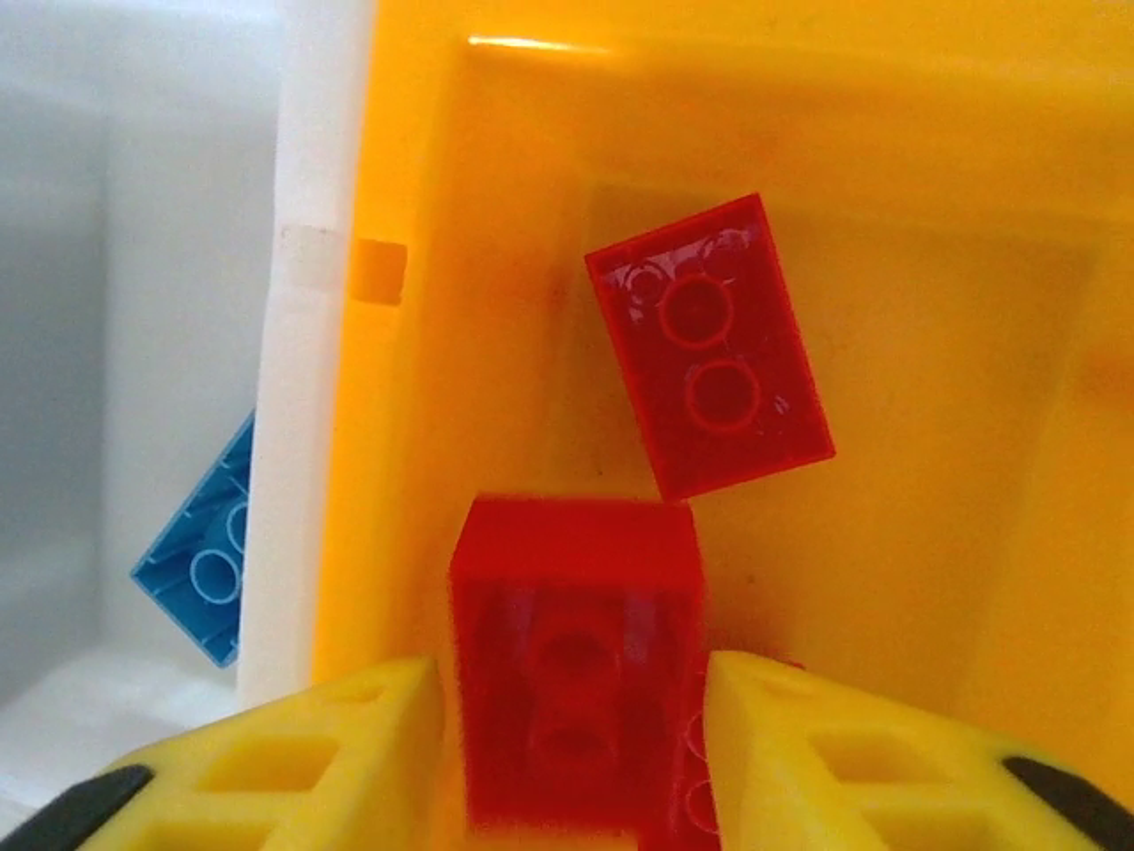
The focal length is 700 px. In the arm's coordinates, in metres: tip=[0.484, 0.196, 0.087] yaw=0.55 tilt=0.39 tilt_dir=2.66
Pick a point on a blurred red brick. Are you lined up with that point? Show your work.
Blurred red brick: at (576, 658)
Where the gripper would land: (569, 690)
Error right in the image ≈ 0.002 m
Error up in the image ≈ 0.008 m
Image right, in the arm's axes = (cos(yaw), sin(yaw)) = (cos(0.55), sin(0.55)) = (0.853, 0.523)
Image up, in the arm's axes = (-sin(yaw), cos(yaw)) = (-0.523, 0.853)
Move = error right · image right + error up · image up = 0.002 · (0.853, 0.523) + 0.008 · (-0.523, 0.853) = (-0.002, 0.008) m
New position = tip + move = (0.484, 0.196) + (-0.002, 0.008) = (0.482, 0.204) m
Distance to move = √((-0.002)² + 0.008²) = 0.008 m
Lined up (within 0.02 m)? 0.008 < 0.02, so yes
